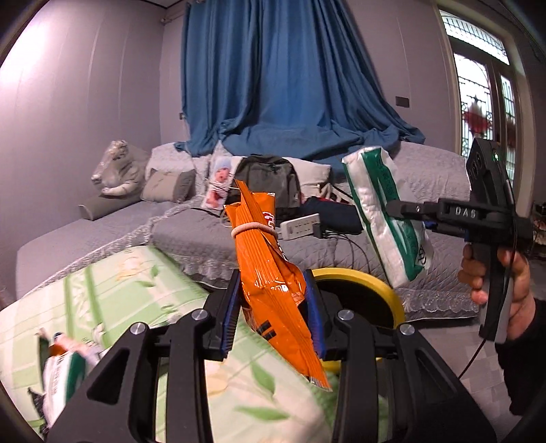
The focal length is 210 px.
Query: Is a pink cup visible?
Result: nope
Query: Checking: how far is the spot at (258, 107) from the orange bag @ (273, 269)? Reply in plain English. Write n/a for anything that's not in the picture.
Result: As the crow flies, the spot at (258, 107) to the orange bag @ (273, 269) is 1716 mm.
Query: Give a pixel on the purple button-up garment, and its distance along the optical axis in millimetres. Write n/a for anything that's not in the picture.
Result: n/a
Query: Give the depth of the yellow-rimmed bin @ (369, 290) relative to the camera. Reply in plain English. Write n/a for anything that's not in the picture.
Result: Along the camera's viewing axis, the yellow-rimmed bin @ (369, 290) is 438 mm out.
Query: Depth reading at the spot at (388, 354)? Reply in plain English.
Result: Judging by eye, the spot at (388, 354) is 58 mm from the camera.
